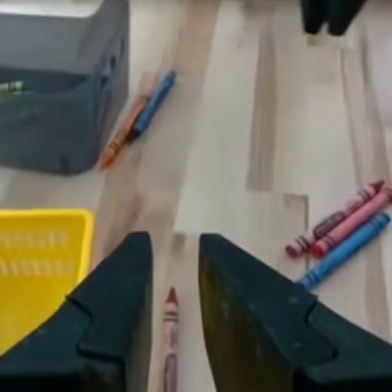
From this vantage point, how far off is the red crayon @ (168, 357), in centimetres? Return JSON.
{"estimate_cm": 29.7}
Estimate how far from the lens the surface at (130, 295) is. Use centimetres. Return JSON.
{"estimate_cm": 7.6}
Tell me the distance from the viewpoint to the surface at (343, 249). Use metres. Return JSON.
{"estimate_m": 0.341}
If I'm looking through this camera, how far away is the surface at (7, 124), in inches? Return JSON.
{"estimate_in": 14.1}
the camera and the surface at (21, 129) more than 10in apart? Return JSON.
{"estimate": true}
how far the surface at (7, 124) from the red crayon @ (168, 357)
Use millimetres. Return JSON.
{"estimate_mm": 192}
